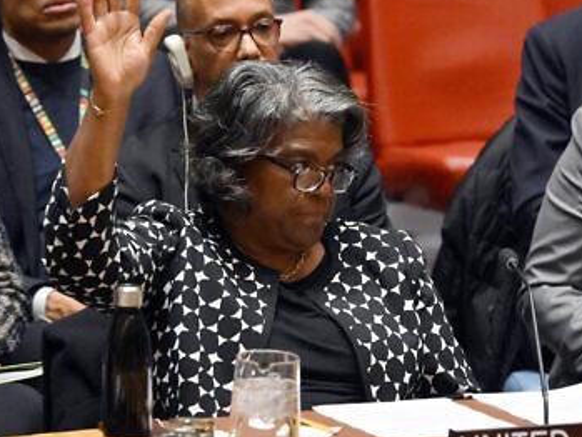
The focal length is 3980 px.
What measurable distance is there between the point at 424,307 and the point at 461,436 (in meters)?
1.32

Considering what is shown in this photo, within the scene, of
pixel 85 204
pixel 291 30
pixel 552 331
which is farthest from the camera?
pixel 291 30

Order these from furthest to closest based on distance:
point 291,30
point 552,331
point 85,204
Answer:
point 291,30, point 552,331, point 85,204

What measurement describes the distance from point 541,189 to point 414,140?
2.02m

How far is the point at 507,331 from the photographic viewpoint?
7475 millimetres

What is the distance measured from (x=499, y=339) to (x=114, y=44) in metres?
2.29

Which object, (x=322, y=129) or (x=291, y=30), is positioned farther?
(x=291, y=30)

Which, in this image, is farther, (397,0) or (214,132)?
(397,0)

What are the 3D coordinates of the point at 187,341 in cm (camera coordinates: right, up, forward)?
(-14, -17, 555)

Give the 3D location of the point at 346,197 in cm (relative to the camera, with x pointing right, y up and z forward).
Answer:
(10, 4, 717)

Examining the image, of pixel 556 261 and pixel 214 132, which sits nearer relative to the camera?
pixel 214 132

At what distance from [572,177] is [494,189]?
1.00 metres

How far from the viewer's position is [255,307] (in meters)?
5.67

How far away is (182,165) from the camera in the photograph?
692 cm

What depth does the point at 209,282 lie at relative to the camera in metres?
5.63

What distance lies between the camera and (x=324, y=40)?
9208 millimetres

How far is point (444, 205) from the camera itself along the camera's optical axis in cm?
948

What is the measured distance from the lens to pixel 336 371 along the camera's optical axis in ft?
18.8

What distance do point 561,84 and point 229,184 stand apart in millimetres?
2647

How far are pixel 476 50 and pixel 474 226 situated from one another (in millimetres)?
2145

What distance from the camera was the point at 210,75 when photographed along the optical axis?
24.4ft

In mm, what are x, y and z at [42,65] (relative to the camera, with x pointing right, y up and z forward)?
(-512, 315, 8200)

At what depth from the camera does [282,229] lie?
5633mm
